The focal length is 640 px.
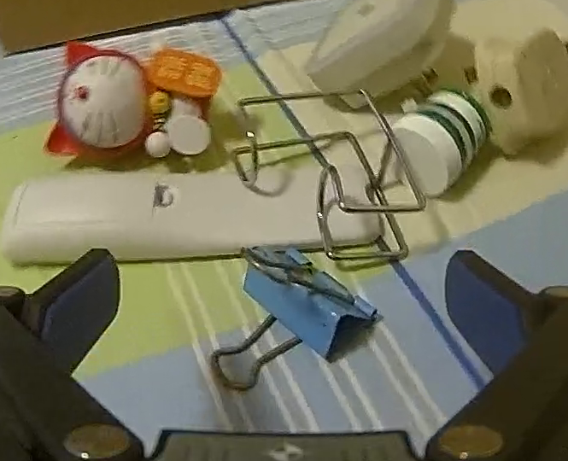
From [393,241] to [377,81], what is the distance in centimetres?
7.2

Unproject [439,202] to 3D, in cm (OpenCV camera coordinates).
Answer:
(6.0, -1.0, 24.0)

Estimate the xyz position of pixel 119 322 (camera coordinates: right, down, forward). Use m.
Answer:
(-0.057, 0.033, 0.217)

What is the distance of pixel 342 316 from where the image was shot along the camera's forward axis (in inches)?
7.82

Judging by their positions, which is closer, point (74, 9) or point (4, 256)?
point (4, 256)

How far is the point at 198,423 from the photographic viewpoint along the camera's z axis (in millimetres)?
191

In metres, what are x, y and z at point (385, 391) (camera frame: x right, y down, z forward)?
(0.031, 0.051, 0.193)

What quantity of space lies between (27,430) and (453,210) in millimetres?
196

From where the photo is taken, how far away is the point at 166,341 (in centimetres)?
21.1

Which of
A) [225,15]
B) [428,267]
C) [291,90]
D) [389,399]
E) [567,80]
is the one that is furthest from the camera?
[225,15]

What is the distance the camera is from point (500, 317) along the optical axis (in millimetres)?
115

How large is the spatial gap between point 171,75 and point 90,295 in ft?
0.494

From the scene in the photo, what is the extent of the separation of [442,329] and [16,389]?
157mm

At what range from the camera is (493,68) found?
229 millimetres

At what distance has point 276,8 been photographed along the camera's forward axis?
1.127ft

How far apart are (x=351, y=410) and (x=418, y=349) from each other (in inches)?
1.19

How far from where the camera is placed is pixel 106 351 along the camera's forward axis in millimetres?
210

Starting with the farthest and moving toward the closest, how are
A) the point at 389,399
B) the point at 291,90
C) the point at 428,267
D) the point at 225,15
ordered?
the point at 225,15 > the point at 291,90 > the point at 428,267 > the point at 389,399

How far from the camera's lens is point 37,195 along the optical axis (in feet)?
0.778

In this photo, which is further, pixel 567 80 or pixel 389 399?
pixel 567 80

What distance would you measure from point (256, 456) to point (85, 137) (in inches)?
8.26

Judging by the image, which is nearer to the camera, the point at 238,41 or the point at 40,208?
the point at 40,208

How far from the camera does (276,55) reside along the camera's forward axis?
315 mm
